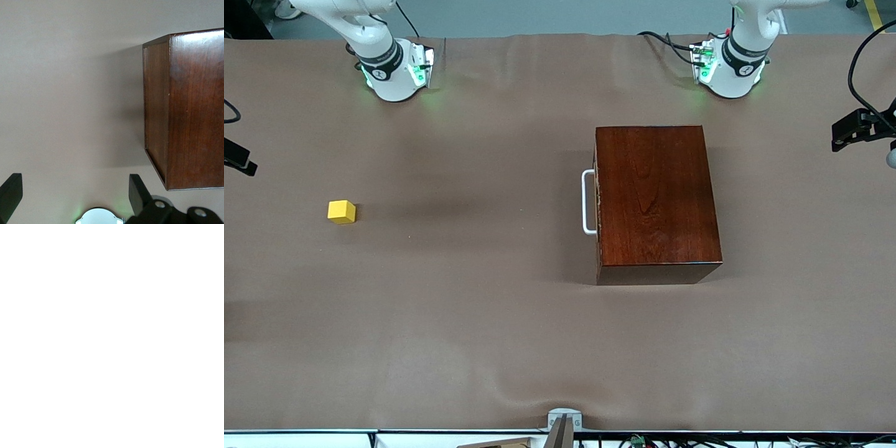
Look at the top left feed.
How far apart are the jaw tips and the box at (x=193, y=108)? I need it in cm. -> 31.6 cm.
